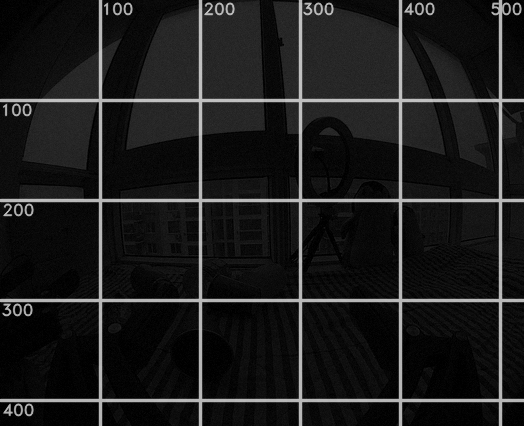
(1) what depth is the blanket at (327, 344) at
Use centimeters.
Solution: 24.5 cm.
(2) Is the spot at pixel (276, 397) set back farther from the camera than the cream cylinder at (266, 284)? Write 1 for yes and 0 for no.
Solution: 0
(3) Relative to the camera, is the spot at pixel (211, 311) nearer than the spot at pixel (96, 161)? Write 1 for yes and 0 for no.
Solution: 1
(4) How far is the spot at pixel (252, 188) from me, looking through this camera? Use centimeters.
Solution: 70.2 cm.
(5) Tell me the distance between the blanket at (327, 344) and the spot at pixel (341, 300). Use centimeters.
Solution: 15.0 cm.
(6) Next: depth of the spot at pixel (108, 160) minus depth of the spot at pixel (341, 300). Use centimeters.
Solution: 25.5 cm.
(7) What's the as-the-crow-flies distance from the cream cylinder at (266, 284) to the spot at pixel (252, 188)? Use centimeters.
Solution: 40.9 cm.
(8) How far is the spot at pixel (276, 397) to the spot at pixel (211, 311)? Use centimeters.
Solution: 22.7 cm.
